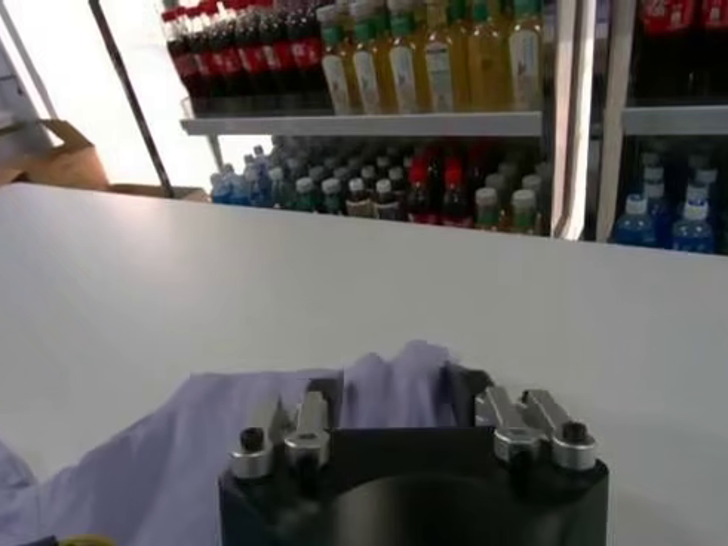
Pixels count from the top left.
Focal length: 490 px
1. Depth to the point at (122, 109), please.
238 cm
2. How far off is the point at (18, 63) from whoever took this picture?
268 cm
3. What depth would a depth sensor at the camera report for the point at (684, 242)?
74 cm
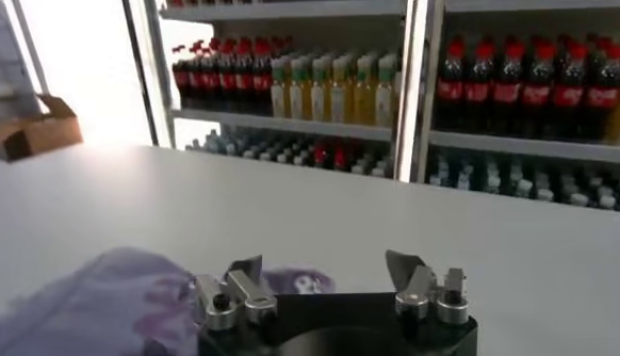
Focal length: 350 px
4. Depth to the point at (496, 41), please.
118 cm
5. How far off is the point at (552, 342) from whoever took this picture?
29 cm
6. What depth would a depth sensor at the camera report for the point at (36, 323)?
34 cm
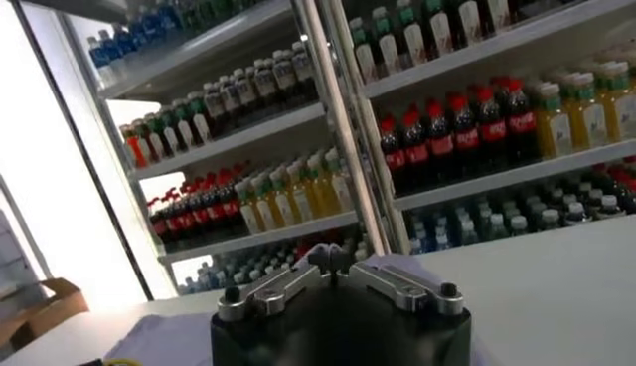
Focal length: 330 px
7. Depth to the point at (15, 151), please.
238 cm
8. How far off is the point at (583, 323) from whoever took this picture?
29 cm
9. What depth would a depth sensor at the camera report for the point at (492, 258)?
43 cm
